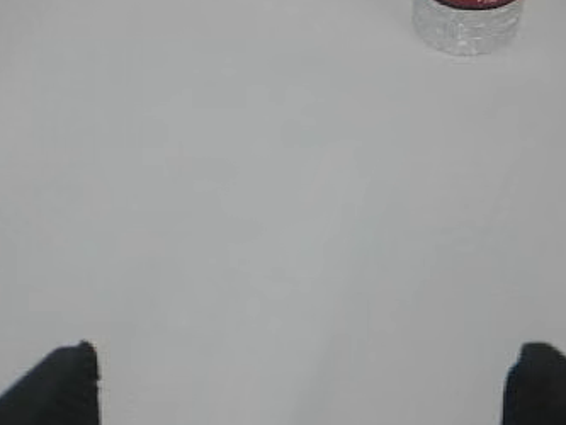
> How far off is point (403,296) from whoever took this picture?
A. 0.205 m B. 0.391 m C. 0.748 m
B
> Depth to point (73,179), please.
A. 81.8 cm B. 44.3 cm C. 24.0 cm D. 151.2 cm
B
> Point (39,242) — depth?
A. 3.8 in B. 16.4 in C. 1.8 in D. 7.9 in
B
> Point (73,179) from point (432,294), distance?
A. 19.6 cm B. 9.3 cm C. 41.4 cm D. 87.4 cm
A
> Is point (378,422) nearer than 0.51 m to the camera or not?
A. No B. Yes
B
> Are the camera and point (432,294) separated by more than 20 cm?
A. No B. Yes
B
